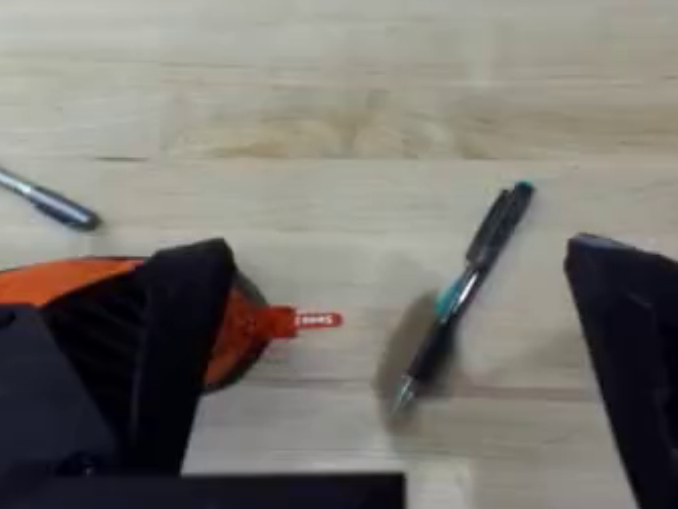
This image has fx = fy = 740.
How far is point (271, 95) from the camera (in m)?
0.463
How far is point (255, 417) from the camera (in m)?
0.417
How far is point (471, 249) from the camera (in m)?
0.417
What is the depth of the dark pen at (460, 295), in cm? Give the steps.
Actual size ≈ 14.5 cm
Endpoints: (399, 412), (521, 182)
Size in the image = √((521 - 399)² + (412 - 182)²) = 260 px
Depth = focal length × actual size / size in the image = 740 × 14.5 / 260 = 41.3 cm
